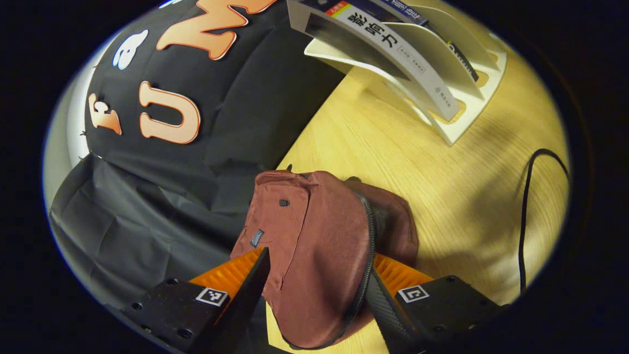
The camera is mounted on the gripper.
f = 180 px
how far away is pixel [443, 107] from the camera in this shot
Answer in centimeters.
16.1 cm
Please tell me the depth of pixel [229, 208] as seen from the camera. Answer in centimeters.
76.0 cm
Measure how far pixel [432, 214] and pixel [246, 202] are from each other. Answer in centimeters.
76.0 cm
